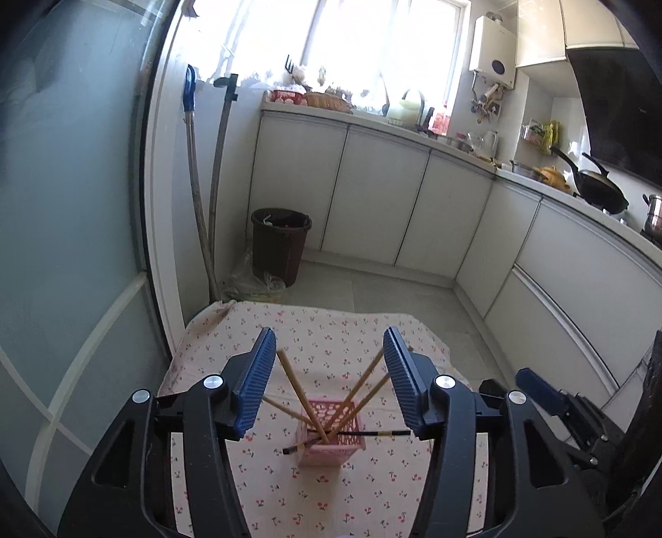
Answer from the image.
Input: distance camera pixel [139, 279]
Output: 29.2 cm
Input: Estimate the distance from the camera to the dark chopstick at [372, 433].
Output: 25.0 cm
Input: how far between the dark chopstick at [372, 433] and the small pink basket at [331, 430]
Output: 6.6 cm
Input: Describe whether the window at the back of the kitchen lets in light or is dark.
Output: The window is bright and lets in light.
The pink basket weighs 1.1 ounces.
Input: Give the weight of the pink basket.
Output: 1.1 ounces
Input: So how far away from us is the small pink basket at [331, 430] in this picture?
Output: 28.9 cm
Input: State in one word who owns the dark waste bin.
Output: Unknown
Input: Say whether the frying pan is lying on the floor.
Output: No, the frying pan is up on the counter side of the kitchen.
